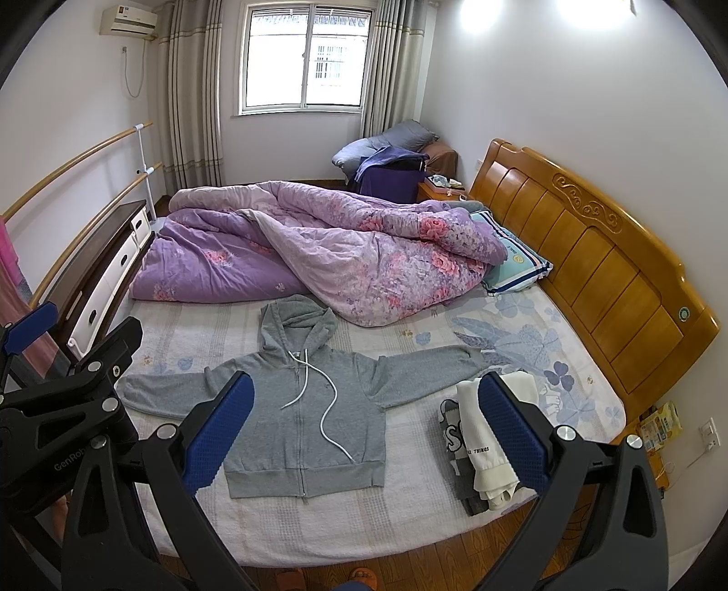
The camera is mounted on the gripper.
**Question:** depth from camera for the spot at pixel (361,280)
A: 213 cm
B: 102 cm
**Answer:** B

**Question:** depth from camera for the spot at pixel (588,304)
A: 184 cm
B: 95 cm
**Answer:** B

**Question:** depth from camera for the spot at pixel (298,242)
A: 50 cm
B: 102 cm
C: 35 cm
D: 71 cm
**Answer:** B

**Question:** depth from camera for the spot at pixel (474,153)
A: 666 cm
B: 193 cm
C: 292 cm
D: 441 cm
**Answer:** B

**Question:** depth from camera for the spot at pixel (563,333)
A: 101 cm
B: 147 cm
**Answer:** A

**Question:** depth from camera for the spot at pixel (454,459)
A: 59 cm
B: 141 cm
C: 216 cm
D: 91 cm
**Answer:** A

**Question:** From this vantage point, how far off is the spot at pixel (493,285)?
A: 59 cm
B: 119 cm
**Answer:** B

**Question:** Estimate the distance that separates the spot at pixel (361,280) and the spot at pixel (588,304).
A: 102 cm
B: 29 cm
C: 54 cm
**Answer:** A

